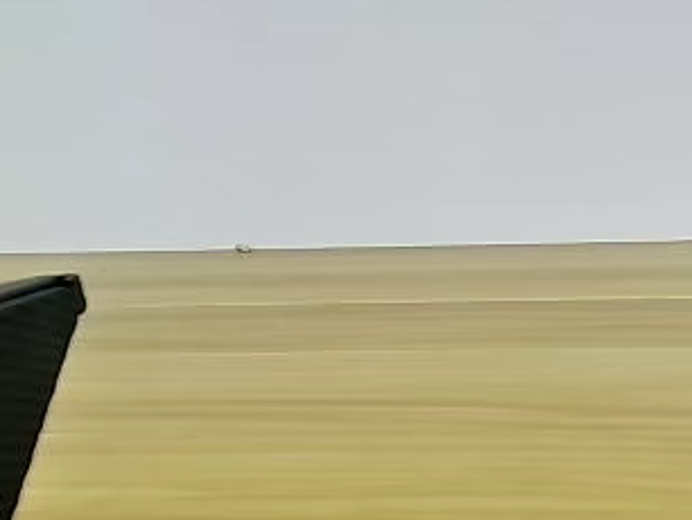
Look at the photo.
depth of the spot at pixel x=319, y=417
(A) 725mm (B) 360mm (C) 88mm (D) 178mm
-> (B) 360mm
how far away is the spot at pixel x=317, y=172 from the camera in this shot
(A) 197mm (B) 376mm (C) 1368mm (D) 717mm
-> (D) 717mm
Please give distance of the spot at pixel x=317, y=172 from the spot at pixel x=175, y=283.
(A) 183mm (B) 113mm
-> (A) 183mm
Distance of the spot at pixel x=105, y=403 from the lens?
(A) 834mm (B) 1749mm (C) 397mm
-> (C) 397mm
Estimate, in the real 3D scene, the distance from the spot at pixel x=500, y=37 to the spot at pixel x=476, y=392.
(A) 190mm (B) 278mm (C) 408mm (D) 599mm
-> (C) 408mm
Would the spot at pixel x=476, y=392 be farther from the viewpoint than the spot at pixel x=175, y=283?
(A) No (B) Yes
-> (A) No
